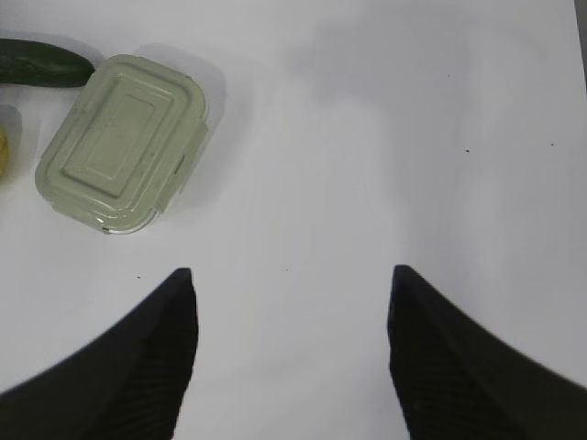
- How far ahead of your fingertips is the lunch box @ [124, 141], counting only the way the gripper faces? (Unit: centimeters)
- 25.6 centimetres
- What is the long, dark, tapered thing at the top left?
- It looks like a cucumber.
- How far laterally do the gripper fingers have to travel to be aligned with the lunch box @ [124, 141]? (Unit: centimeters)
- left: 13.0 centimetres
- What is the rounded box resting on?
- Table
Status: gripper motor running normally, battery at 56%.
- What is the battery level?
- 56%
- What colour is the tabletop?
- White
